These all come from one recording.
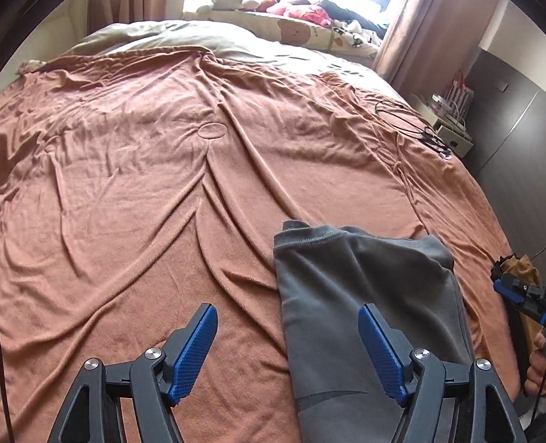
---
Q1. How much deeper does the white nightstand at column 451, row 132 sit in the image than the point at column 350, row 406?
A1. 991 mm

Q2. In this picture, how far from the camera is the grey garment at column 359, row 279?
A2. 270 mm

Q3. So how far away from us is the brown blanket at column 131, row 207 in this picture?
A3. 314 mm

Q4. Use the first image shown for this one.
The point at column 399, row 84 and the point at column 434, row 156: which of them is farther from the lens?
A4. The point at column 399, row 84

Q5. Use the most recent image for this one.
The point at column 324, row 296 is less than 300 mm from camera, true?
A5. Yes

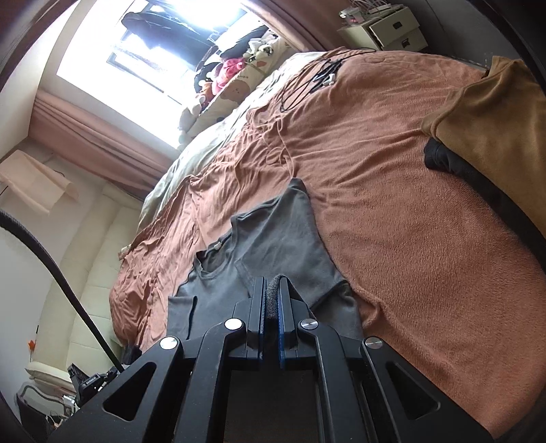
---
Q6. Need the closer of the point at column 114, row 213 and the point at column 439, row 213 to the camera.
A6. The point at column 439, row 213

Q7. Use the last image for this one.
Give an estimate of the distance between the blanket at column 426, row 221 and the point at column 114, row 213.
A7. 2370 mm

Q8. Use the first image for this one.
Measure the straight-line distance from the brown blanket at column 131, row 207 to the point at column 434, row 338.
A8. 473 mm

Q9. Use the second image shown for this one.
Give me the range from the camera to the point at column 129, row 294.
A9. 999 mm

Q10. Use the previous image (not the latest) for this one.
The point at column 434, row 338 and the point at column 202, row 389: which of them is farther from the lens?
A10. The point at column 434, row 338

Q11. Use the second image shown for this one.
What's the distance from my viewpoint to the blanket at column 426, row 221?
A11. 176 mm

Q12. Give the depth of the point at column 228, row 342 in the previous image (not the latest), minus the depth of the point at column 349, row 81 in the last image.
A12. -146 mm

